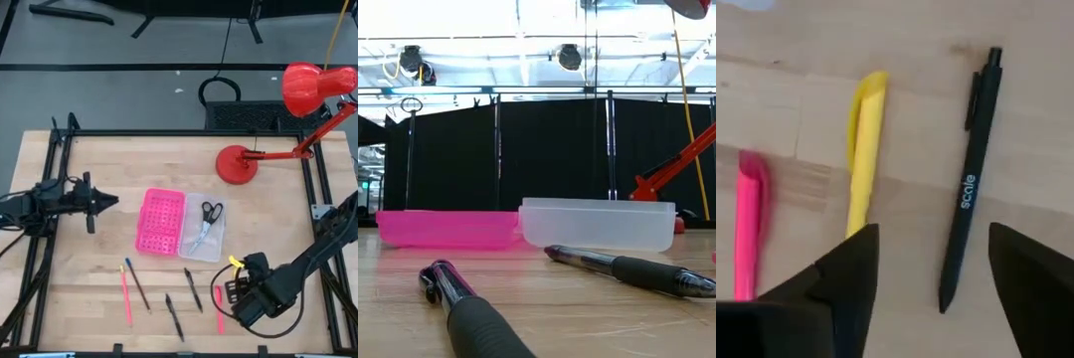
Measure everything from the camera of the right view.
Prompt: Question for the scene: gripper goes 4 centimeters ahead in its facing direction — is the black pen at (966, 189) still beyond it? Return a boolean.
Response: true

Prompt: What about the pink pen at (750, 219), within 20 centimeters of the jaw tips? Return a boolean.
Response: true

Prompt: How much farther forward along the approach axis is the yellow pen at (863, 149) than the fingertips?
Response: 0.060 meters

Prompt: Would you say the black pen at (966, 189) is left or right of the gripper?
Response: right

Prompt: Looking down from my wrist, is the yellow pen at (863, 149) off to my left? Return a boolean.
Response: true

